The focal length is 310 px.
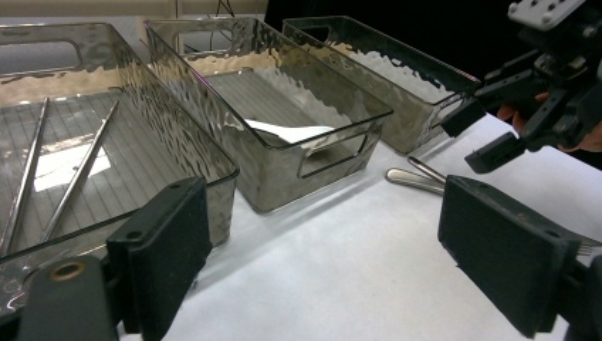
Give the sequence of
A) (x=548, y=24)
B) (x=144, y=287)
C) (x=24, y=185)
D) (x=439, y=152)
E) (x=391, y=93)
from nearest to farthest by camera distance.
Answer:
(x=144, y=287) < (x=548, y=24) < (x=24, y=185) < (x=391, y=93) < (x=439, y=152)

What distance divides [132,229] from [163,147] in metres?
0.26

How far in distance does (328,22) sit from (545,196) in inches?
16.26

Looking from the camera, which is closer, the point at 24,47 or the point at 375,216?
the point at 375,216

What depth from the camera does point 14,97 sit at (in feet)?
1.02

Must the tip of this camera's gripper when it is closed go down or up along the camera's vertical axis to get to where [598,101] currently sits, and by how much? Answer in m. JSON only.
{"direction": "up", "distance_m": 0.057}

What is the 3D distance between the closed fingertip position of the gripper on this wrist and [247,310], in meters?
0.14

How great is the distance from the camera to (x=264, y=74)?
45.7cm

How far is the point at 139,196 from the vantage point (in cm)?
25.8

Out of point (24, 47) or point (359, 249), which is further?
point (24, 47)

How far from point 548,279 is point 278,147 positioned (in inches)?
7.16

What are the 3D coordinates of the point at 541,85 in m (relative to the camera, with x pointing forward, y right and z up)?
(0.263, 0.207, 0.073)

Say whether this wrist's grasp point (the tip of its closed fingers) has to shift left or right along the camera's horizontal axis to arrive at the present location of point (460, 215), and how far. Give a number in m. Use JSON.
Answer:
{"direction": "right", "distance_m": 0.034}

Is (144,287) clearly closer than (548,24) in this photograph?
Yes

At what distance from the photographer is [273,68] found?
17.21 inches

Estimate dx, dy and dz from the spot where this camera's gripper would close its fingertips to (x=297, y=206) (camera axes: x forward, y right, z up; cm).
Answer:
(17.6, -1.3, -2.6)

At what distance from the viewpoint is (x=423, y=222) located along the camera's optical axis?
12.15 inches

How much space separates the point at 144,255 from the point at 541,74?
0.32 m

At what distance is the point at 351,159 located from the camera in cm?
31.1

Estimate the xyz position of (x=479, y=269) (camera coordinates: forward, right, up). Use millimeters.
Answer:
(78, 45, -25)

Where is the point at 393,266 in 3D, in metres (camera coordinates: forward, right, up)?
(0.262, 0.079, -0.081)

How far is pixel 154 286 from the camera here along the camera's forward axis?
0.220ft

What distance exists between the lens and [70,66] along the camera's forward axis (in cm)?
32.7

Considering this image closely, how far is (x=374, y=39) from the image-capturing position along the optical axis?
523 mm

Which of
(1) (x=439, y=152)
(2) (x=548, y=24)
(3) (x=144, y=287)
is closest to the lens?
(3) (x=144, y=287)

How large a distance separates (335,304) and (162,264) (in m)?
0.18

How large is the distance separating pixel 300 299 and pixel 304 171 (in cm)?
13.8
